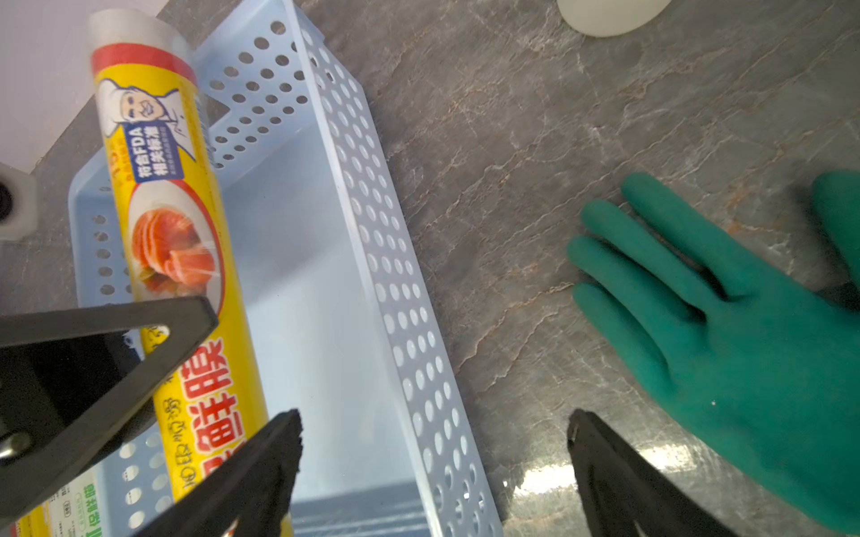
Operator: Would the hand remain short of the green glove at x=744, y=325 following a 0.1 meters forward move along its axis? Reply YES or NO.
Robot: NO
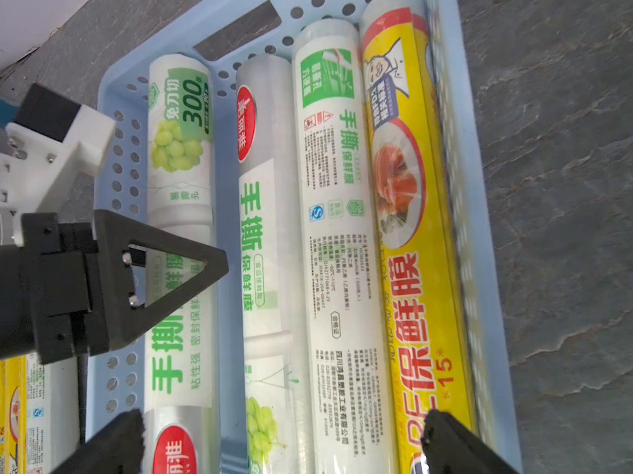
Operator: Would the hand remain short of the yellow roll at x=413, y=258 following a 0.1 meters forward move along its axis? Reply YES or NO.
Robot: NO
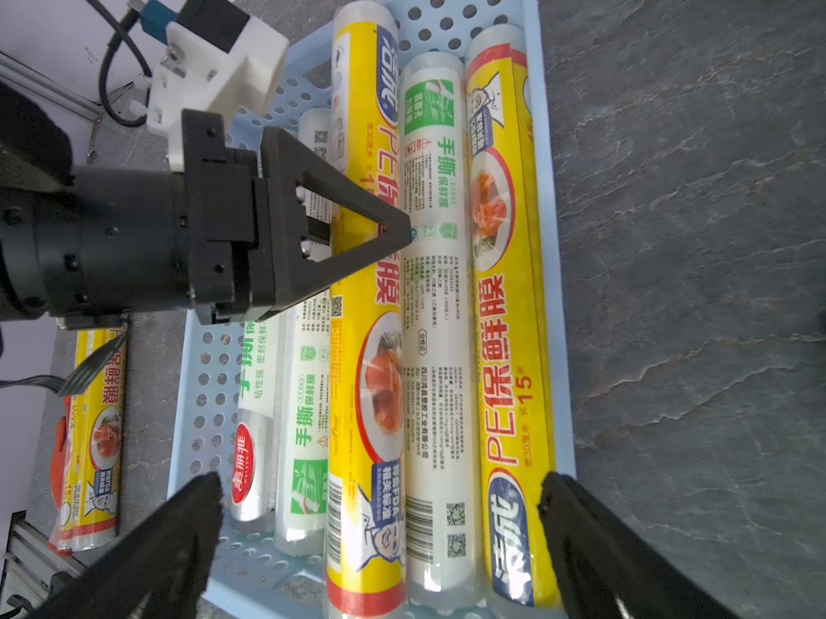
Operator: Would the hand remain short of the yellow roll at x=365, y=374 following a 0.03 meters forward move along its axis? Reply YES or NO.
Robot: YES
